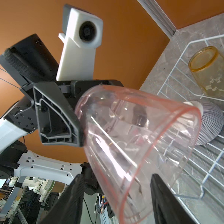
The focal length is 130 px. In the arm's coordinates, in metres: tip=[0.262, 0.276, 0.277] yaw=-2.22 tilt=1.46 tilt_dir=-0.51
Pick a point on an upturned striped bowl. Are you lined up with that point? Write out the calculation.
Upturned striped bowl: at (209, 124)
Where the gripper would land if lowered vertically: (117, 180)
Error right in the picture ≈ 0.059 m
Error up in the picture ≈ 0.146 m
Picture right, in the arm's axes = (cos(yaw), sin(yaw)) = (cos(-2.22), sin(-2.22)) = (-0.605, -0.797)
Picture up, in the arm's axes = (-sin(yaw), cos(yaw)) = (0.797, -0.605)
Move = error right · picture right + error up · picture up = 0.059 · (-0.605, -0.797) + 0.146 · (0.797, -0.605) = (0.081, -0.135) m
New position = tip + move = (0.262, 0.276) + (0.081, -0.135) = (0.343, 0.141) m
Distance to move = √(0.081² + (-0.135)²) = 0.157 m
Lined up (within 0.02 m)? 0.157 ≥ 0.02, so no
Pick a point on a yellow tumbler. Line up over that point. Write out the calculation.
Yellow tumbler: at (213, 73)
Where the gripper would land if lowered vertically: (117, 180)
Error right in the picture ≈ 0.128 m
Error up in the picture ≈ 0.218 m
Picture right, in the arm's axes = (cos(yaw), sin(yaw)) = (cos(-2.22), sin(-2.22)) = (-0.605, -0.797)
Picture up, in the arm's axes = (-sin(yaw), cos(yaw)) = (0.797, -0.605)
Move = error right · picture right + error up · picture up = 0.128 · (-0.605, -0.797) + 0.218 · (0.797, -0.605) = (0.096, -0.234) m
New position = tip + move = (0.262, 0.276) + (0.096, -0.234) = (0.358, 0.042) m
Distance to move = √(0.096² + (-0.234)²) = 0.253 m
Lined up to begin with (within 0.02 m)? 0.253 ≥ 0.02, so no
